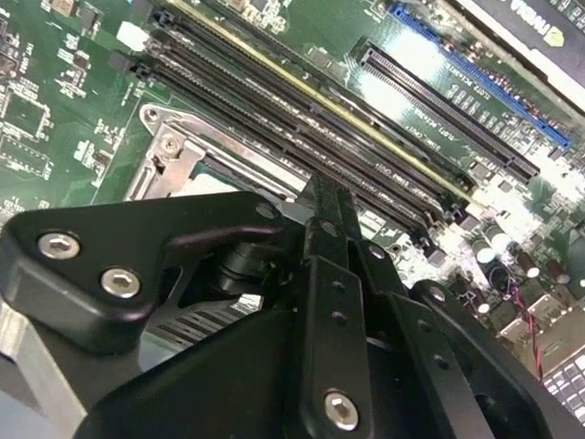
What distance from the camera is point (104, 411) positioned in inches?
2.15

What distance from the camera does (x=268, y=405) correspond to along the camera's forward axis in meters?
0.066

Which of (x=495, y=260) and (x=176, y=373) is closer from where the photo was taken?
(x=176, y=373)

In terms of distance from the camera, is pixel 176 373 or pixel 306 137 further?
pixel 306 137

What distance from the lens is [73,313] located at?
0.065 m

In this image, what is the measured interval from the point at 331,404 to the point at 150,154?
14.8cm

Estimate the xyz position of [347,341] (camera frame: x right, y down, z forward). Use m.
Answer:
(0.010, 0.022, 0.077)

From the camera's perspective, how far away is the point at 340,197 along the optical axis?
15.0 centimetres

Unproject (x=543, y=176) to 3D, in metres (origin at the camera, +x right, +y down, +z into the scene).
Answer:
(0.113, -0.019, 0.190)

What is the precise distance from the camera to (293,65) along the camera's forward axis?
0.168 meters

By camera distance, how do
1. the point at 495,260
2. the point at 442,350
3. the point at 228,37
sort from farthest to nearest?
the point at 495,260
the point at 228,37
the point at 442,350

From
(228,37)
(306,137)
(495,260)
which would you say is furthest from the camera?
(495,260)

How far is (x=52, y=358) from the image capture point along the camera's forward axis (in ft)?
0.213

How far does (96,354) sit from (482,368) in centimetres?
8.3

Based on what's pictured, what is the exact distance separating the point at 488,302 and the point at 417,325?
155 mm

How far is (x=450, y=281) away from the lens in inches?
8.63

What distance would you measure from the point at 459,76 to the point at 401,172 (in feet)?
0.146

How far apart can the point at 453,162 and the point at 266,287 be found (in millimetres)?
117

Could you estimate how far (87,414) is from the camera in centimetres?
6.0

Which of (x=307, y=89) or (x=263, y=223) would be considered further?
(x=307, y=89)

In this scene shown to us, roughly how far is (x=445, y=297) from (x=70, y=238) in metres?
0.094

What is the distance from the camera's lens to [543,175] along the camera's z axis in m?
0.190

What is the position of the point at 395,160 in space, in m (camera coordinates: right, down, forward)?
(0.045, -0.026, 0.186)
